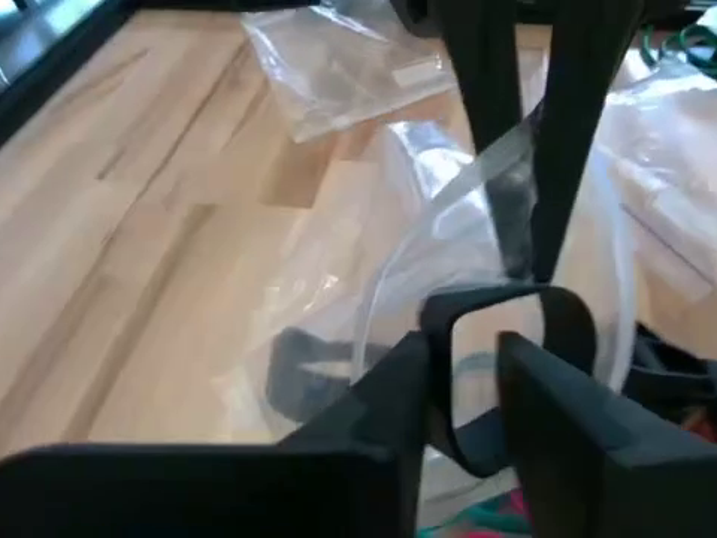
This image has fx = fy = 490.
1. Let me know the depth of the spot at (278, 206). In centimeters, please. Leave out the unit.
34.9
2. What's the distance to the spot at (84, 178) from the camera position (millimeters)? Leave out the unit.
389
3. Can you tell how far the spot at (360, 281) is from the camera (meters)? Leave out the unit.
0.301
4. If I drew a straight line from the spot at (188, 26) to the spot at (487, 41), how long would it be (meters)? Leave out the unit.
0.531
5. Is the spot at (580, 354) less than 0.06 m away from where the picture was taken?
No
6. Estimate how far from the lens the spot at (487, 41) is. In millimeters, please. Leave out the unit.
91
